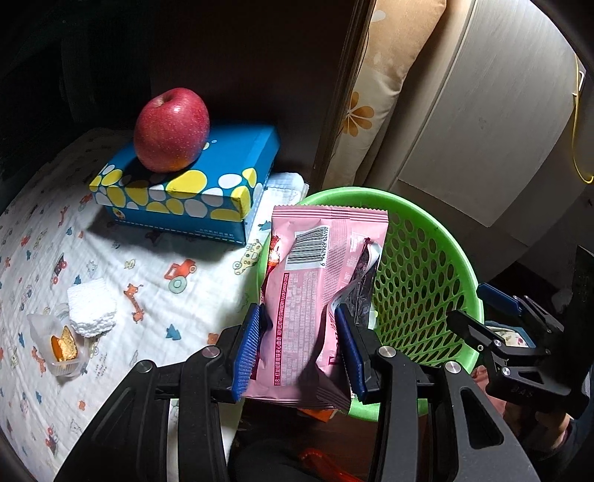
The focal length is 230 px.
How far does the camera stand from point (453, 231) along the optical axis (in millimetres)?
608

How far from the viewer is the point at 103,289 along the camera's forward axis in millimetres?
194

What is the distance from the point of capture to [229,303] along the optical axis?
224 millimetres

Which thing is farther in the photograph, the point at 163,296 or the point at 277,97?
the point at 277,97

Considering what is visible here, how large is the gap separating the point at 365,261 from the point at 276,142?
22.8cm

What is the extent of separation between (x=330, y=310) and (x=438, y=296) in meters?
0.26

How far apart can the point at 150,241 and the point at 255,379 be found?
242 millimetres

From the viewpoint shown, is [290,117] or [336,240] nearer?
[336,240]

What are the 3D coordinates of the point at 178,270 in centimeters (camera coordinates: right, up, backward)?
(-13.6, -2.0, -23.7)

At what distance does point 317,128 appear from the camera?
0.901 ft

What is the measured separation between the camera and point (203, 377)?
0.06 m

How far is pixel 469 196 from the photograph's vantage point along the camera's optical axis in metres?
0.48

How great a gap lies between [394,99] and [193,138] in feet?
1.71

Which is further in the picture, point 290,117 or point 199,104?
point 290,117

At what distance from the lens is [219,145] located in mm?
236

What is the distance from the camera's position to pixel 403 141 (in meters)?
0.51

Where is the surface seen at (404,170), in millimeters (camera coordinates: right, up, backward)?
(277, 211, -513)

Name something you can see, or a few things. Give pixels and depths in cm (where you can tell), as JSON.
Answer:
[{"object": "white cabinet", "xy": [482, 129]}, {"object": "patterned bedsheet", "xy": [129, 266], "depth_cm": 23.2}, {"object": "blue spotted tissue box", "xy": [193, 185], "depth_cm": 19.6}, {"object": "red apple", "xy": [170, 129], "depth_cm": 16.1}, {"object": "green perforated basket", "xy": [426, 237], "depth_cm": 28.8}, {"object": "floral pillow", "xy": [387, 93], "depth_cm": 43.0}]
